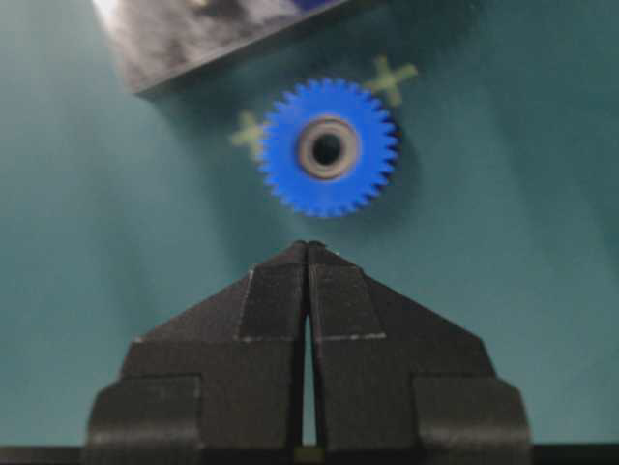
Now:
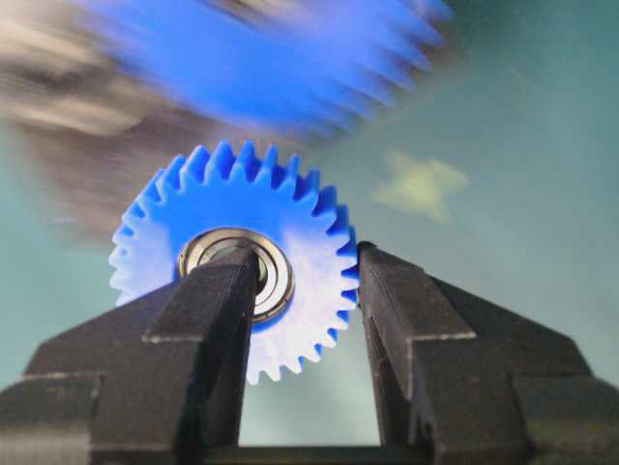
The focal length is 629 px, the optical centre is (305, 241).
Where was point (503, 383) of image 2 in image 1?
on the gripper
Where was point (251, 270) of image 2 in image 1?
moved
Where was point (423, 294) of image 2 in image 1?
on the gripper
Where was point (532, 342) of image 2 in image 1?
on the gripper
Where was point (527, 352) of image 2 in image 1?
on the gripper
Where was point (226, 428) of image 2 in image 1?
on the gripper
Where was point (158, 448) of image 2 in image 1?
on the gripper
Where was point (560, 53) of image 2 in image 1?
out of view
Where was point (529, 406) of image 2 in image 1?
on the gripper
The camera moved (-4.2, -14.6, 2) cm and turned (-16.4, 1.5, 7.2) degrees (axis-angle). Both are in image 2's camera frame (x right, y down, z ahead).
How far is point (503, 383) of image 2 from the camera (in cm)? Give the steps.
Match in image 1: it moves with the camera, so can't triangulate
Depth by eye ≈ 8.0 cm
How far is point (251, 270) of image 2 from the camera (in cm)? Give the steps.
Match in image 1: it moved, so can't triangulate
Depth by eye ≈ 13.6 cm
